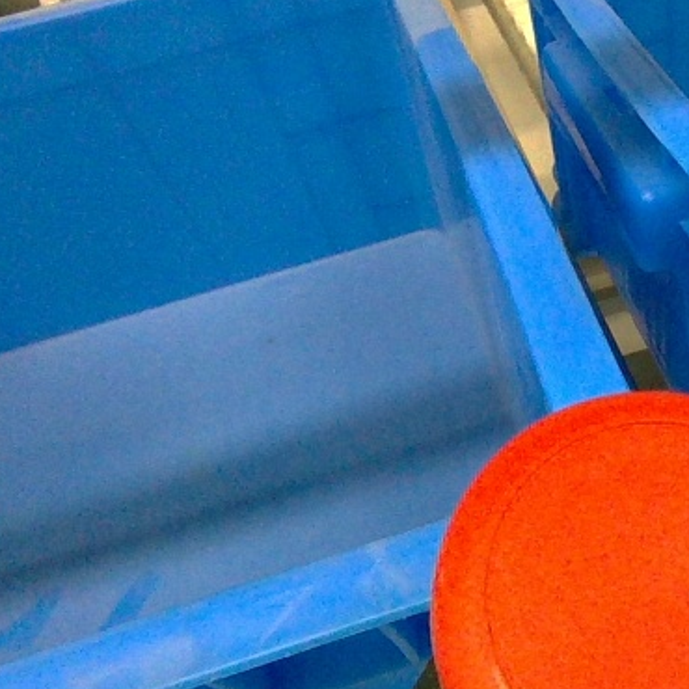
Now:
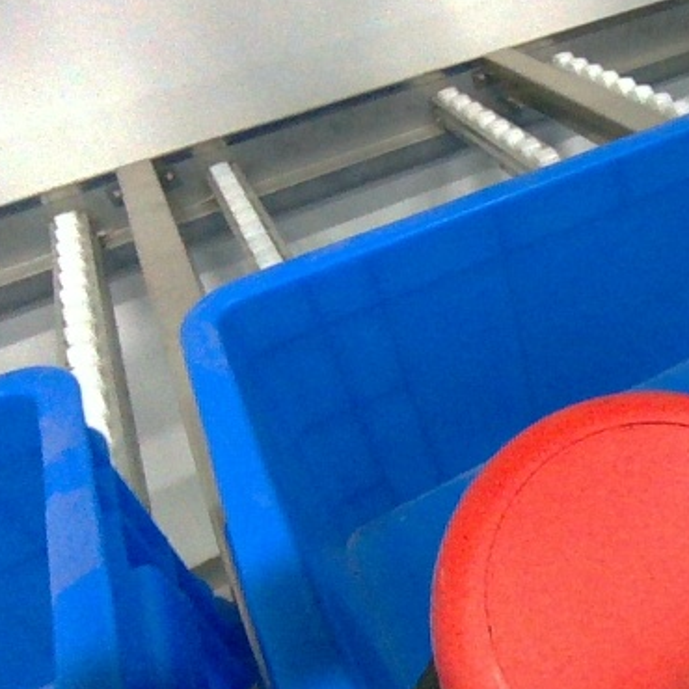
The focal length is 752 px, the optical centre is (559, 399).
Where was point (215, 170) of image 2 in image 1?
out of view
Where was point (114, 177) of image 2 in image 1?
out of view
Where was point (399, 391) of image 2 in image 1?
[660, 38]
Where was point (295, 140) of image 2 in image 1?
out of view
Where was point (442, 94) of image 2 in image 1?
out of view
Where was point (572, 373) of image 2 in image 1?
out of view
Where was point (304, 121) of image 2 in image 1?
out of view
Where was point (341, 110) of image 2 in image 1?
out of view
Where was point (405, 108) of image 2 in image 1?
out of view
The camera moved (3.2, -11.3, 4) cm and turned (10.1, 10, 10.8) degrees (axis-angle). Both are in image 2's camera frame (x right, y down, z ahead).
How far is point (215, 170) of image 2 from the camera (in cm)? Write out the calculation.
In image 1: out of view, so can't triangulate
Estimated depth ~ 83.1 cm
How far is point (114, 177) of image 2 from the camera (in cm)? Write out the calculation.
In image 1: out of view, so can't triangulate
Estimated depth ~ 83.1 cm
